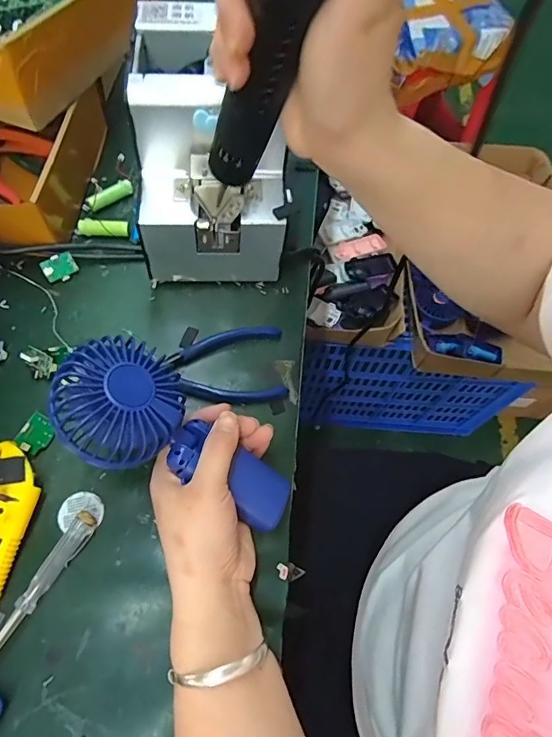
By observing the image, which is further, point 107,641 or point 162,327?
point 162,327

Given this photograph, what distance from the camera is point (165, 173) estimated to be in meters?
0.38

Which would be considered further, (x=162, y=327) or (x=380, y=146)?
(x=162, y=327)

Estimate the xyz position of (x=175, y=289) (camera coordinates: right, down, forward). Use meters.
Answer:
(-0.099, -0.075, 0.422)

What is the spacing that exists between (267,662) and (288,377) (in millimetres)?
220

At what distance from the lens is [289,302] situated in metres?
0.43

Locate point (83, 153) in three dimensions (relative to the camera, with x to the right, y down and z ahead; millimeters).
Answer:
(-218, -239, 489)

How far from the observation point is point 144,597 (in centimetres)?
30.2

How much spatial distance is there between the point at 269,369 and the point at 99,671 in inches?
10.47

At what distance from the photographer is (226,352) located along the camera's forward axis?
0.40 meters

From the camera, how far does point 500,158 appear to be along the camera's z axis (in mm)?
934

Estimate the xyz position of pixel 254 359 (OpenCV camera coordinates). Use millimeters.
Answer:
(-22, -7, 405)

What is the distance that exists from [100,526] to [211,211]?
267 mm

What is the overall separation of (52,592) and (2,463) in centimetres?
10.4

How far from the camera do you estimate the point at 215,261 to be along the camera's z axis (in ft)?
1.31

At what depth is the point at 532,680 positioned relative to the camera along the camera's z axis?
0.21m

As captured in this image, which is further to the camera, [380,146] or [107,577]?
[107,577]

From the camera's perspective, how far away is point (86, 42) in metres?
0.41

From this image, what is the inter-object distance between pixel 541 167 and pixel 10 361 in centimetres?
103.1

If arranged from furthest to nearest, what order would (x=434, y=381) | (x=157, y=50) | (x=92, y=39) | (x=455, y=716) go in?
(x=434, y=381) → (x=92, y=39) → (x=157, y=50) → (x=455, y=716)

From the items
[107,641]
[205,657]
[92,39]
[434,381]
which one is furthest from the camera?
[434,381]

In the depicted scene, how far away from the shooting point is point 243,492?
0.31 m

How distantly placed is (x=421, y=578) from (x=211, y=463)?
183 mm
